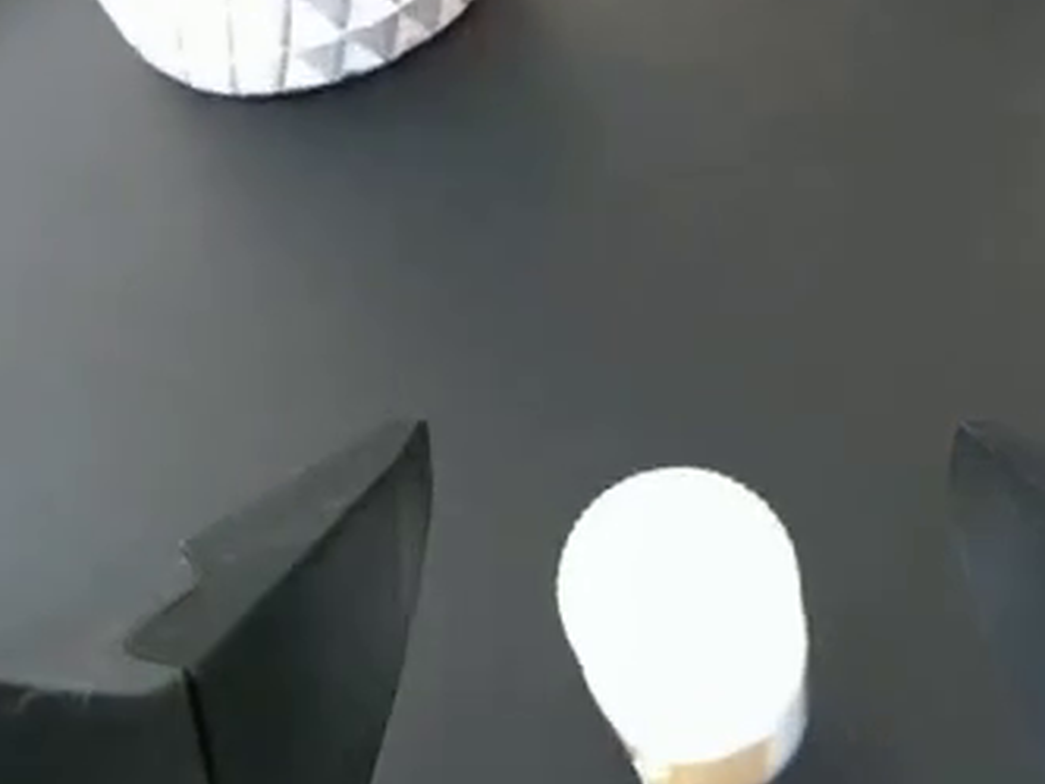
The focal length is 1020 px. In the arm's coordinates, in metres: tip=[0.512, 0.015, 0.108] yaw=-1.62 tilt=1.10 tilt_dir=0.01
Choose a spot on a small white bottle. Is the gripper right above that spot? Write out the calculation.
Small white bottle: at (679, 622)
Going straight down, the gripper lands at: (708, 581)
Error right in the picture ≈ -0.005 m
Error up in the picture ≈ -0.004 m
Picture right, in the arm's axes = (cos(yaw), sin(yaw)) = (cos(-1.62), sin(-1.62)) = (-0.049, -0.999)
Picture up, in the arm's axes = (-sin(yaw), cos(yaw)) = (0.999, -0.049)
Move = error right × picture right + error up × picture up = -0.005 × (-0.049, -0.999) + (-0.004) × (0.999, -0.049) = (-0.004, 0.005) m
Goal = tip + move = (0.512, 0.015) + (-0.004, 0.005) = (0.508, 0.020) m
Distance to move = √((-0.004)² + 0.005²) = 0.006 m
Lined up (within 0.02 m)? 0.006 < 0.02, so yes
